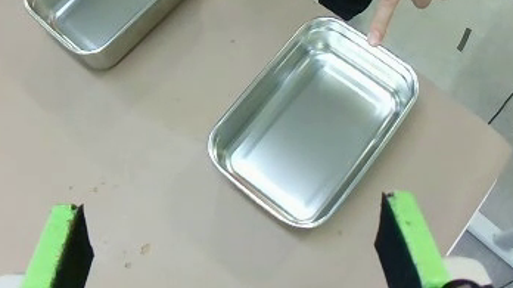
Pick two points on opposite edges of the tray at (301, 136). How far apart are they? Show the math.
Physical span: about 18.1 cm
Opposite edges: (252, 196), (373, 48)
Span in the image = sqrt((373 - 252)^2 + (196 - 48)^2) = 191 px
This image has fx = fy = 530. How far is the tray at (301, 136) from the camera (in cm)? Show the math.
Distance = focal length * physical span / span in the image = 530 * 18.1 / 191 = 50.2 cm
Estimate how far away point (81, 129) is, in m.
0.539
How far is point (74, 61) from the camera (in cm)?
57.6
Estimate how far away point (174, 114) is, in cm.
53.5
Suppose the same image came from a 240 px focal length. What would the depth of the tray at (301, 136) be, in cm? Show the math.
Distance = focal length * physical span / span in the image = 240 * 18.1 / 191 = 22.7 cm
